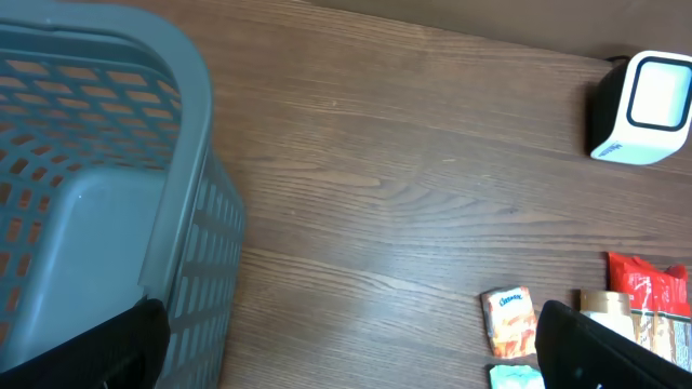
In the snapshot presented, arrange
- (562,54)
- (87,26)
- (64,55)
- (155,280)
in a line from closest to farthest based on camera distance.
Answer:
1. (155,280)
2. (87,26)
3. (64,55)
4. (562,54)

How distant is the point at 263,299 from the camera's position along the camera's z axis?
1.434 feet

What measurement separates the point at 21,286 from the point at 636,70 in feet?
2.481

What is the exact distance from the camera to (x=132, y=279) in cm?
41.1

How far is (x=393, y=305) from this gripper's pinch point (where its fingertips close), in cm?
36.2

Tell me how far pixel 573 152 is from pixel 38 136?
64.3 centimetres

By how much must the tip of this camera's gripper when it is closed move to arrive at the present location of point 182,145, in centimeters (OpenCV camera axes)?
(-8.6, -6.0, 8.9)

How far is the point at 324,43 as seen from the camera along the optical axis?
0.523 m

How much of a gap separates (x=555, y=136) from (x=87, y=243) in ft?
2.060

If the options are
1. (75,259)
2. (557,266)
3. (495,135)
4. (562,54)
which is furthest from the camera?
(562,54)

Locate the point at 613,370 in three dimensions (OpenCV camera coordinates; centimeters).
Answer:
(4.9, 3.2, 6.4)

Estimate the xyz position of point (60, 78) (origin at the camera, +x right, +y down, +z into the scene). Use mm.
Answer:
(-203, -83, 246)

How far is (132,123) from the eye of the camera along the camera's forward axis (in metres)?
0.312

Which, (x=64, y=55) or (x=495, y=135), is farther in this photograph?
(x=495, y=135)

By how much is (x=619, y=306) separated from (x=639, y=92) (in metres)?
0.259

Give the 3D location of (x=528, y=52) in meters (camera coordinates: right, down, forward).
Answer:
(0.272, -0.217, 0.525)

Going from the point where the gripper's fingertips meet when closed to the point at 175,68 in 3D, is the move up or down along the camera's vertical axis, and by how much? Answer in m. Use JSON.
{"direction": "up", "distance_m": 0.104}

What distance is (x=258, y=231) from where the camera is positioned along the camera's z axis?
0.456 meters

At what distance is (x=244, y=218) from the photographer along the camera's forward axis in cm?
43.9

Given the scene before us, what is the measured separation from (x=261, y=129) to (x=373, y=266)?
0.242 metres

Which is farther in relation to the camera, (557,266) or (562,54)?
(562,54)

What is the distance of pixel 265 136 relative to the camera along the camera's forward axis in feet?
1.597

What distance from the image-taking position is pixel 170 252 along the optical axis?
17.0 centimetres

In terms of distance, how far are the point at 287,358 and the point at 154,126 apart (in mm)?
297

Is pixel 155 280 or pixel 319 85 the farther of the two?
pixel 319 85

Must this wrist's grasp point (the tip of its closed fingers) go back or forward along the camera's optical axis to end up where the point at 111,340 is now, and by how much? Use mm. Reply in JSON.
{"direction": "back", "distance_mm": 21}

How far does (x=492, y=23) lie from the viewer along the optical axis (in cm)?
51.3
